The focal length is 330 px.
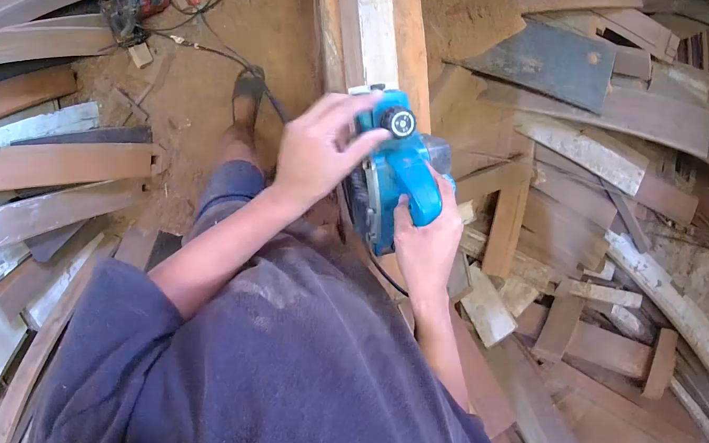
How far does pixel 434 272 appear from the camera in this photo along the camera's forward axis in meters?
0.37

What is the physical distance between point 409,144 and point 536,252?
1208 mm

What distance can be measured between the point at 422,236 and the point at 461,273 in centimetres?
113.6

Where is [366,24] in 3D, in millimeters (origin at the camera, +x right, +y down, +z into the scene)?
(19, -278, 398)

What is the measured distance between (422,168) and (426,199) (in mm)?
44

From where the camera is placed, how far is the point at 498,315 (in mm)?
1314

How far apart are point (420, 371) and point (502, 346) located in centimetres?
120.8

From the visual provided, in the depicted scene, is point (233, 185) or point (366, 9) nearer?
point (366, 9)

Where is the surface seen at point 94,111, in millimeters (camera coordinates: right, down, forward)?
(-1056, -439, 944)

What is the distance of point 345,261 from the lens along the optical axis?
48.5 cm

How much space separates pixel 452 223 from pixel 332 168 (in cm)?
14.9

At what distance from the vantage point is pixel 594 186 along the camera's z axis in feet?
3.64

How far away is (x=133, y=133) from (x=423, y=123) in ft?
3.64

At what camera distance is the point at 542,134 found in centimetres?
118.1

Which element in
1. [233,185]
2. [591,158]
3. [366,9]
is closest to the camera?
[366,9]

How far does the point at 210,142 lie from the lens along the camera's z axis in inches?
45.23

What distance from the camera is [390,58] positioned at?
426 millimetres

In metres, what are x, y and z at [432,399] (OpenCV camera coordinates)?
(0.076, 0.174, 0.275)

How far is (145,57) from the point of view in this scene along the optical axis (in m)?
0.91

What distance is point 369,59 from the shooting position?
0.42 meters

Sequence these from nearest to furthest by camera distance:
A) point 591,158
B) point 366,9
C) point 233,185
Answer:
point 366,9
point 233,185
point 591,158
